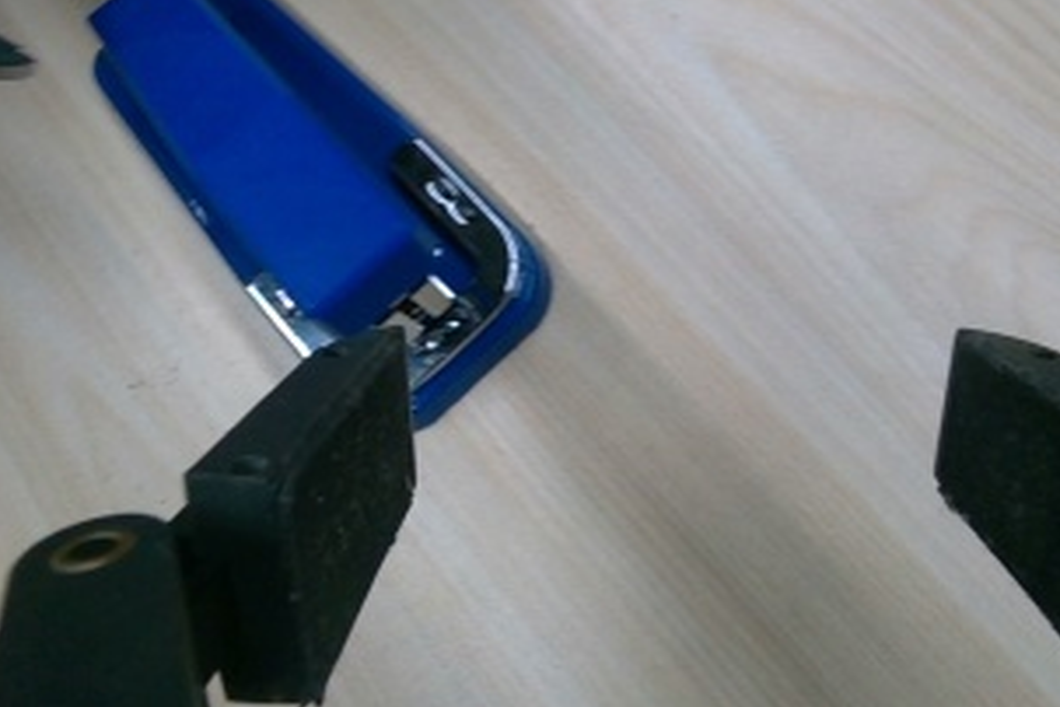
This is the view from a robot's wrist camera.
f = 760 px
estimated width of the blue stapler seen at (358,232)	2.1 in
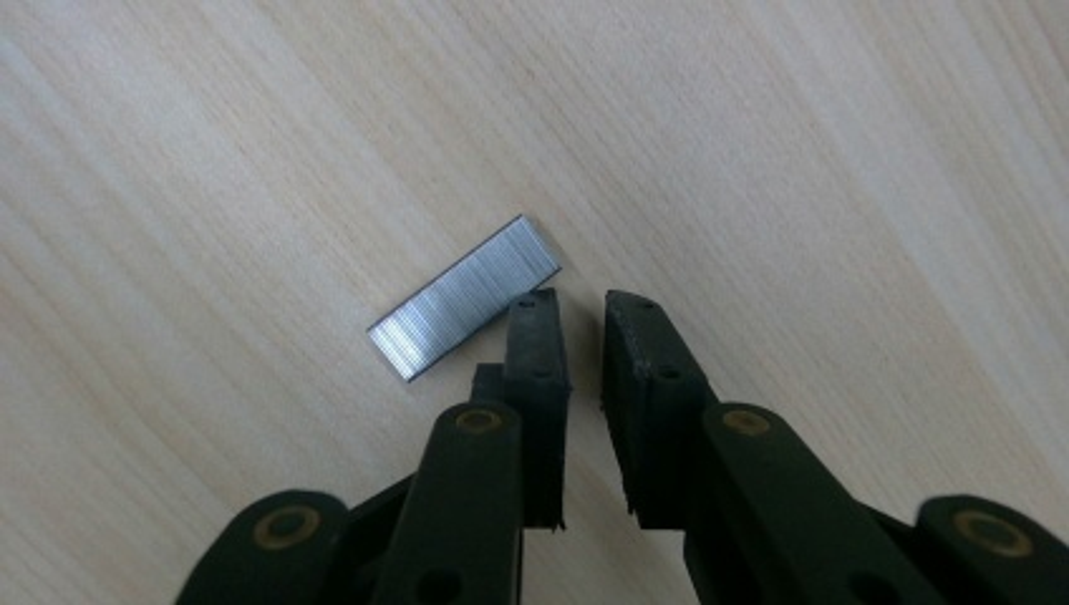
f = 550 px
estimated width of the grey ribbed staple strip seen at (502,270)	0.5 in
